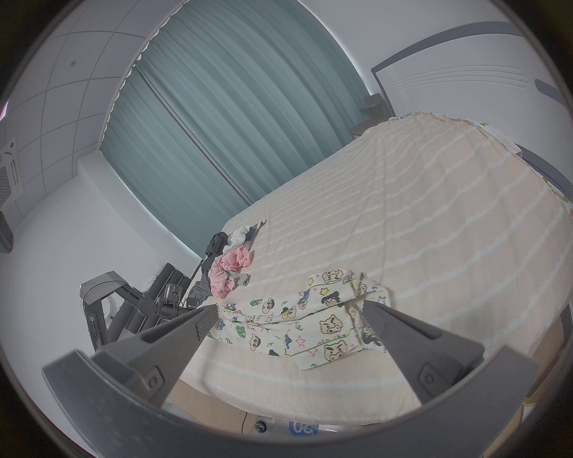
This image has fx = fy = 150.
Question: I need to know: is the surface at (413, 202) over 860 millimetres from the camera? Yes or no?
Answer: No

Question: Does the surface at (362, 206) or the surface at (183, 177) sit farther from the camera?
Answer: surface at (183, 177)

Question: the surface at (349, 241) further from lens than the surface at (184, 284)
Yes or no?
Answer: No

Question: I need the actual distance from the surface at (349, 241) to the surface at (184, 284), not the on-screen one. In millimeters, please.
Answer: 2674

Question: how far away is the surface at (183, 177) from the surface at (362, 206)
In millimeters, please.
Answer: 2080

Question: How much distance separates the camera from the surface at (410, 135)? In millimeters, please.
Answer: 473

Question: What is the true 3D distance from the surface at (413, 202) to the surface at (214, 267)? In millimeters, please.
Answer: 839

